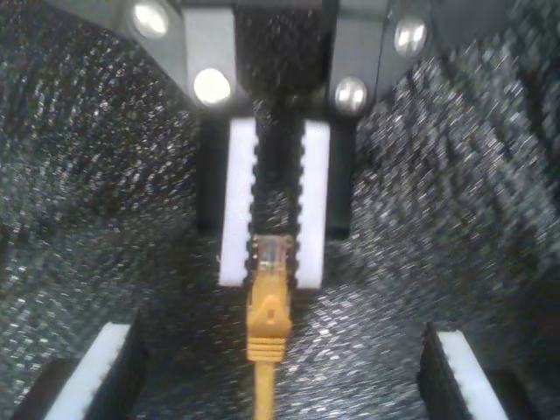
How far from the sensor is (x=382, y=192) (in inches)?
16.82

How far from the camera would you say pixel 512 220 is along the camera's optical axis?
0.426 meters

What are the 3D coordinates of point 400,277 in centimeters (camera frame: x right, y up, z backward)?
(8.9, -5.5, -42.0)

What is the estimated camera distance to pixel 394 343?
41.5cm

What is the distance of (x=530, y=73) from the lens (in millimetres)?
439

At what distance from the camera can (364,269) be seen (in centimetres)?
42.0

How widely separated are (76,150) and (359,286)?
24.9cm

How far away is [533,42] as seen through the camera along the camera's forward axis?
0.442 metres

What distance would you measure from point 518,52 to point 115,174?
342 mm

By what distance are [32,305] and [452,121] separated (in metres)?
0.362

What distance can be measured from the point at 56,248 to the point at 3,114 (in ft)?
0.390

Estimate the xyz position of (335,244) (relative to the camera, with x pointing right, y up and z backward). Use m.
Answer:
(0.039, -0.029, -0.423)

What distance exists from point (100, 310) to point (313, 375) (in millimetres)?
172

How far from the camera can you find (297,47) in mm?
438

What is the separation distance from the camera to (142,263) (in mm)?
419

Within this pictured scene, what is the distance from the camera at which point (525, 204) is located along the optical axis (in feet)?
1.403

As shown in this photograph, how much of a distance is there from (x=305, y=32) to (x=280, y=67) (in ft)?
0.119

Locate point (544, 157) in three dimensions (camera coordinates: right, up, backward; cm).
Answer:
(20.7, 4.1, -43.2)
